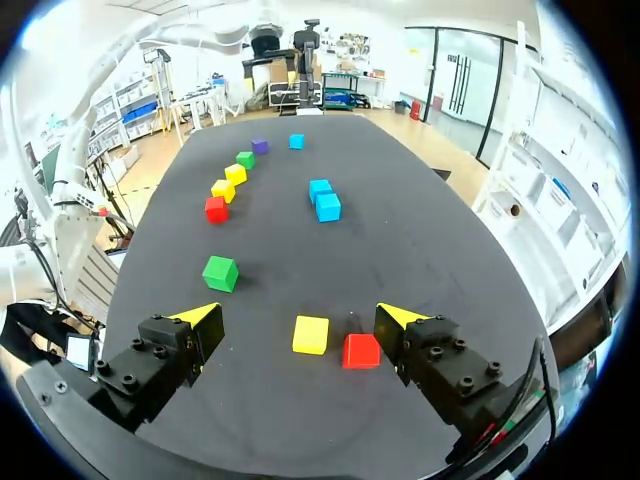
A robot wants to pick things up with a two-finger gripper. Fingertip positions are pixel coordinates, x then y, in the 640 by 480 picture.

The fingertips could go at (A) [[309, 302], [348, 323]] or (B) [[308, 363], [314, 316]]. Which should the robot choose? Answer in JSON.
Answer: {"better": "B", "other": "misses"}

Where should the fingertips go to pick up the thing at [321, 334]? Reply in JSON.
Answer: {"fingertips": [[285, 335], [336, 341]]}

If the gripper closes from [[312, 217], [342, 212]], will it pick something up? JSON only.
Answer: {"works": true}

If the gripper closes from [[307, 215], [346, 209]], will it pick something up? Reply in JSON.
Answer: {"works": true}

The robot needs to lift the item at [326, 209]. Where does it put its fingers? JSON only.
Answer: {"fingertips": [[310, 213], [343, 210]]}

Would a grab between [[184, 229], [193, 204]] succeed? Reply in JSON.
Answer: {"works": false, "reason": "misses"}

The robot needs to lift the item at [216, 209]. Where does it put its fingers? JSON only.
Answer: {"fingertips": [[204, 216], [234, 211]]}

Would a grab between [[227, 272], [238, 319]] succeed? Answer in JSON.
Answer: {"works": false, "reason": "finger_hits_object"}

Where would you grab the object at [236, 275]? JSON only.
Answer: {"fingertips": [[212, 301], [227, 256]]}

